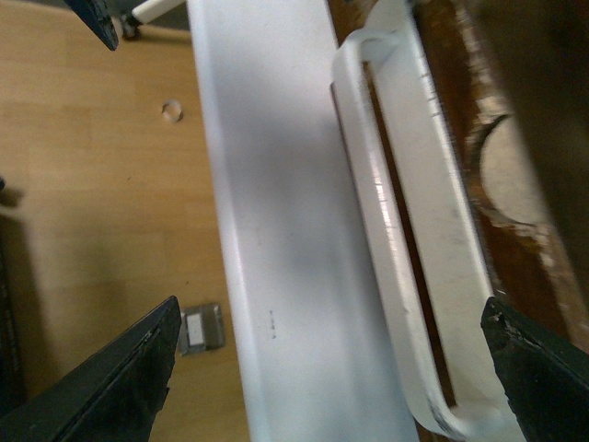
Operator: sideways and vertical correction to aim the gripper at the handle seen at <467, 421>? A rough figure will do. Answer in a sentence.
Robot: Lining the jaws up with the handle seen at <467, 421> requires a translation of 5 centimeters right and 5 centimeters down.
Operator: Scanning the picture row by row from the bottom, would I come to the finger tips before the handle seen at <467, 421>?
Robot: No.
